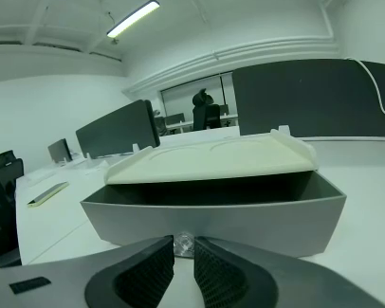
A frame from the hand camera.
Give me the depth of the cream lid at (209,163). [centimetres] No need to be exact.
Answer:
Roughly 14 cm
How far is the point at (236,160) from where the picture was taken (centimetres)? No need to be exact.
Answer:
Roughly 14 cm
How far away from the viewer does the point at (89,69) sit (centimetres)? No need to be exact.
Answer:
Roughly 275 cm
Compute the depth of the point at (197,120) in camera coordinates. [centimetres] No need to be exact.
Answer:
Roughly 164 cm
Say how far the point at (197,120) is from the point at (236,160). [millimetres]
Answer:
Roughly 1557 mm
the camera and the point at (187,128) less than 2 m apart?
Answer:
No
